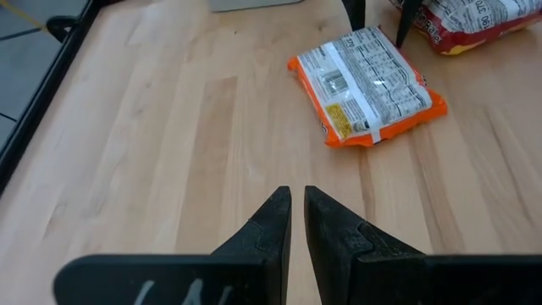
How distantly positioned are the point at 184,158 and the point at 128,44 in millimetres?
299

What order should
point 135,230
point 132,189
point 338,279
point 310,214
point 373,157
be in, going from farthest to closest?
point 132,189, point 135,230, point 373,157, point 310,214, point 338,279

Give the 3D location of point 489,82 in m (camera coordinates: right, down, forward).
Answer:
(0.211, -0.071, 0.265)

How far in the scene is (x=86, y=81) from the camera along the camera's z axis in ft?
1.522

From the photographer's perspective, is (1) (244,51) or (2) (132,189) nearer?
(2) (132,189)

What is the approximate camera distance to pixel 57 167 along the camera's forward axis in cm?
37.9

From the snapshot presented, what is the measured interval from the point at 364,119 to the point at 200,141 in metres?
0.190

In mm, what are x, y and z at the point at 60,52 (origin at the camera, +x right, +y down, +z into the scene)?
(-396, -193, 506)

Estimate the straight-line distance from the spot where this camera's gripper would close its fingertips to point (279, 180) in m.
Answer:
0.168

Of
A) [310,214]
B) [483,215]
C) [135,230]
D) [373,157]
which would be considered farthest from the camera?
[135,230]

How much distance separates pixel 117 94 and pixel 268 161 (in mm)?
289

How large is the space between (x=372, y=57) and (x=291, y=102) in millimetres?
98

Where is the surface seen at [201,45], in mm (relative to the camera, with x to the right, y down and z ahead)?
(-111, -170, 422)

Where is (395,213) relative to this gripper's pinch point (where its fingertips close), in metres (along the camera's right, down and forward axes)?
(0.093, 0.031, 0.123)

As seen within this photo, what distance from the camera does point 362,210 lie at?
0.240 m

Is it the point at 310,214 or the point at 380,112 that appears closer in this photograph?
the point at 310,214

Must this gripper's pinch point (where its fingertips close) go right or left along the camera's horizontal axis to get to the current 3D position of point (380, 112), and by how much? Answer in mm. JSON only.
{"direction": "right", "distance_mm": 87}

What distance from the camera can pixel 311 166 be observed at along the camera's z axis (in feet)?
0.900

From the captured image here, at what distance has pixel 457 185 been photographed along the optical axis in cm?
22.9

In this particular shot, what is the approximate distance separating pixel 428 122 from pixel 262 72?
0.205 metres

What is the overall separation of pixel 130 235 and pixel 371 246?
29.8 cm

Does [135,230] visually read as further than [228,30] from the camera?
No

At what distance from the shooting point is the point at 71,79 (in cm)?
48.3

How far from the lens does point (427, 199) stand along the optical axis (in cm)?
23.0

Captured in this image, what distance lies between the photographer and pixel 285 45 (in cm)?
36.9

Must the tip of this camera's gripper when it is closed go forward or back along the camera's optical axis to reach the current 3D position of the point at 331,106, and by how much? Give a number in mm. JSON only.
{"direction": "forward", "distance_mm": 151}

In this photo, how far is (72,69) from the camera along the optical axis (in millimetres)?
496
